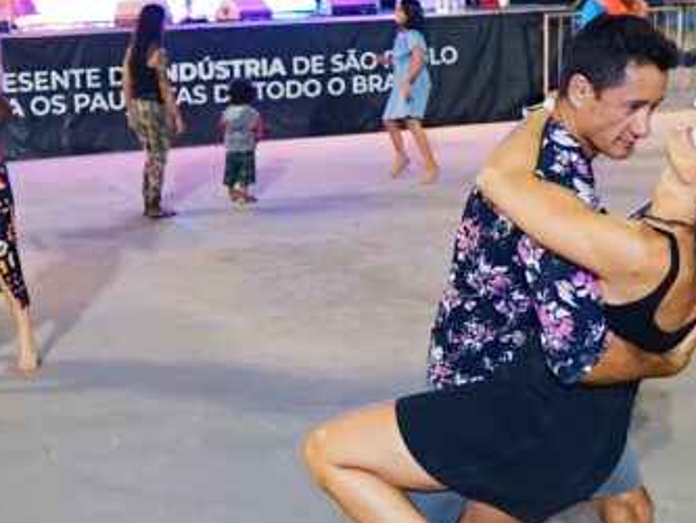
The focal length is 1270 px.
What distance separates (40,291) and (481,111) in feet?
23.7

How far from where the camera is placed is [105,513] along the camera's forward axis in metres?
3.76

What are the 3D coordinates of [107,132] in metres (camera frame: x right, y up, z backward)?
(-2.20, 1.17, -11.58)

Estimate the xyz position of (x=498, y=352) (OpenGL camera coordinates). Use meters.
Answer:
(0.29, -0.18, -2.46)

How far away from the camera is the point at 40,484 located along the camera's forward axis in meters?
3.99

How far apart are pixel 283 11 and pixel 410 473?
15.3 m

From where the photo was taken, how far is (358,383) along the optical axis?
489cm

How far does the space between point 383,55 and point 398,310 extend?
676cm

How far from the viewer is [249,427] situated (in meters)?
4.45

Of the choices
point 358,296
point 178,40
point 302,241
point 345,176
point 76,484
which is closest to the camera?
point 76,484

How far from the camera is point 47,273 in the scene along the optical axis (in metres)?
6.90

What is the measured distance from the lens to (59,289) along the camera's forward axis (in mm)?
6524

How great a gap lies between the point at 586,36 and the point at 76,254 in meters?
5.28

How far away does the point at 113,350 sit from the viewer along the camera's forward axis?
542cm

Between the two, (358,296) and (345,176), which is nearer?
(358,296)

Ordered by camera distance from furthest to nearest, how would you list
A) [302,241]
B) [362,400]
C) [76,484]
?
[302,241]
[362,400]
[76,484]

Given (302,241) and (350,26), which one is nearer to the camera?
(302,241)

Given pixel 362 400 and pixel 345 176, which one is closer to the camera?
pixel 362 400

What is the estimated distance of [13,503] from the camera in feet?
12.6

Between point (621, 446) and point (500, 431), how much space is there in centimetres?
28

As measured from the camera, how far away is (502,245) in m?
2.42

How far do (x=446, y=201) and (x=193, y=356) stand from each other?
3.61m

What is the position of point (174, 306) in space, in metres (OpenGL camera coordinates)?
(-0.84, -0.22, -6.12)
